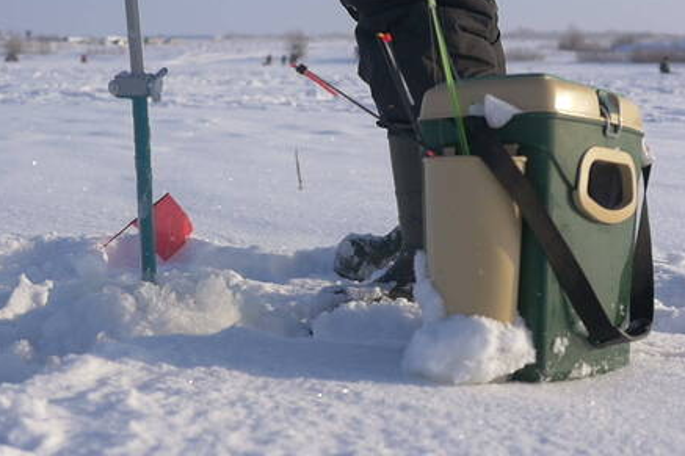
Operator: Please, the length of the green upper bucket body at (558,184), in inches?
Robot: 16.1 in
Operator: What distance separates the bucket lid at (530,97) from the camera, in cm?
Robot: 168.9 cm
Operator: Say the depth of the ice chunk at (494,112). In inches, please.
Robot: 66.4 in
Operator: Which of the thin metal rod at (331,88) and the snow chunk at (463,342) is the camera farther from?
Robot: the thin metal rod
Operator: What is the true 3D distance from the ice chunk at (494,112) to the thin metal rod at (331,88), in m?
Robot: 0.540 m
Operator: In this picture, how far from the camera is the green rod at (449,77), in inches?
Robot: 68.0 in
